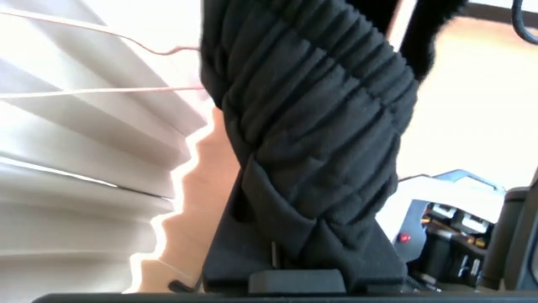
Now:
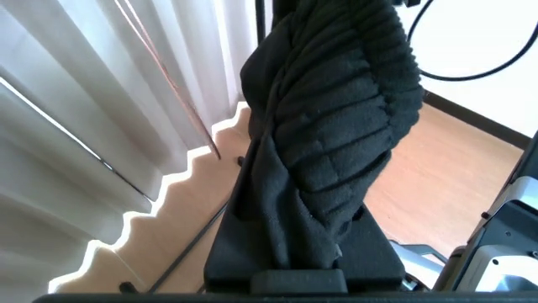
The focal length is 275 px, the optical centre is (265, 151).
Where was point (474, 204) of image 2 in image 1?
[501, 106]
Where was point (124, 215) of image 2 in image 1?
[152, 222]
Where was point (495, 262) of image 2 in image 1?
out of view
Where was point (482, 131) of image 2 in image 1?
[497, 20]
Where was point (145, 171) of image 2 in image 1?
[153, 175]
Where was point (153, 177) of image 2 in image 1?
[164, 178]
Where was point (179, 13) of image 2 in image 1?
out of view
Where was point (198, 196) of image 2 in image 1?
[214, 180]
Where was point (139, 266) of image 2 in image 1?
[181, 263]
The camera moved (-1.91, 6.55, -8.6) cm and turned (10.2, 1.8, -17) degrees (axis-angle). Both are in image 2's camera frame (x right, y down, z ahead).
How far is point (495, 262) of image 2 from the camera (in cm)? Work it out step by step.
Same point in image 1: out of view, so can't triangulate
Depth: about 36.5 cm
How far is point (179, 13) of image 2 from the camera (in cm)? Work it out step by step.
Same point in image 1: out of view, so can't triangulate
Depth: about 87.2 cm
